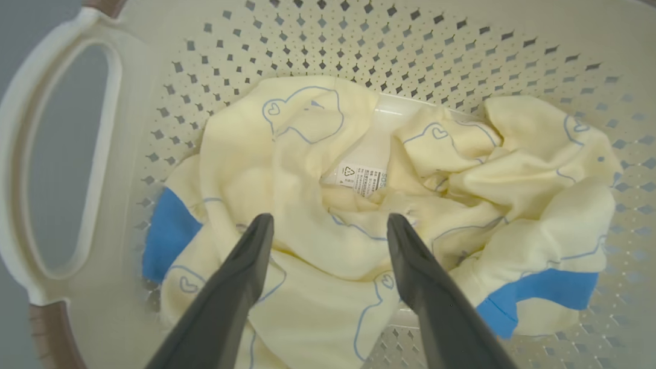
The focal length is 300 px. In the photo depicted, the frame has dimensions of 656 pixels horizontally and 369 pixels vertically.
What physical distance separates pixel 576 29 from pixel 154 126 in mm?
230

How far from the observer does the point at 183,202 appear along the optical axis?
17.1cm

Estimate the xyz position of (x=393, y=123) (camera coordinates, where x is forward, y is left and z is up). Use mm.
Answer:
(225, -49, 47)

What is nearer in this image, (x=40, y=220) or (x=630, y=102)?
(x=40, y=220)

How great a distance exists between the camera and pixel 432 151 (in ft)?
0.670

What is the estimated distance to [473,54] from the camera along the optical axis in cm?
18.7

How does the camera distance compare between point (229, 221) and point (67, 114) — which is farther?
point (229, 221)

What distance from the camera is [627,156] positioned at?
15.7 cm

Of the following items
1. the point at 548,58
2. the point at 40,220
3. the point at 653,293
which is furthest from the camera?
the point at 548,58

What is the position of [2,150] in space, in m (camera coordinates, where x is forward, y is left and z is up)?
(0.102, 0.116, 0.012)

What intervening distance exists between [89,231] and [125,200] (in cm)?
2.4

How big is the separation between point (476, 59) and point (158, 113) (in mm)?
198

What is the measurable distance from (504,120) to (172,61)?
0.690 feet

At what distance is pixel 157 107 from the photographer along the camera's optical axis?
0.166 m

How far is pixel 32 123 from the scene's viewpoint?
108mm

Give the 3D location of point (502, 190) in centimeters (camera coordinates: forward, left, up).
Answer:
(17.3, -10.2, -0.4)

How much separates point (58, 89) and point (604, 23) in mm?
243

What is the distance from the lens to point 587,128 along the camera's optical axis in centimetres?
17.1

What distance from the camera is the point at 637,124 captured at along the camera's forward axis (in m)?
0.151

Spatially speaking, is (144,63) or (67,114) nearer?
(67,114)

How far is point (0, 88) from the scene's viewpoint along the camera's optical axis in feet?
0.826

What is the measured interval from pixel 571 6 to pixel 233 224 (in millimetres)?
200

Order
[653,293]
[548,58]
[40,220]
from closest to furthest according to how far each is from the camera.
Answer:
[40,220], [653,293], [548,58]
